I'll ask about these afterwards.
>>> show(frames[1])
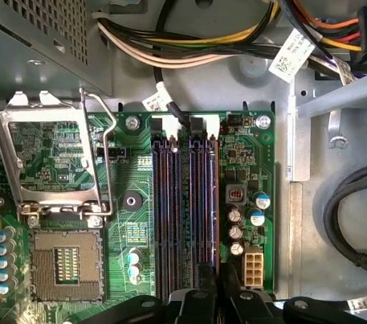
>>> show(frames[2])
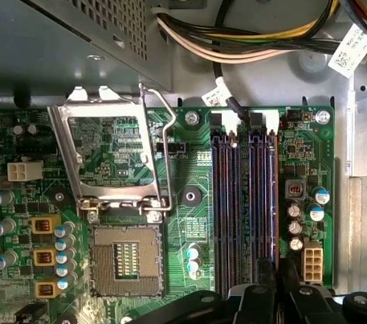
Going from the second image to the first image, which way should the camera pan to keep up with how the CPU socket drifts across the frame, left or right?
left
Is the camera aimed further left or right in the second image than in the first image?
left
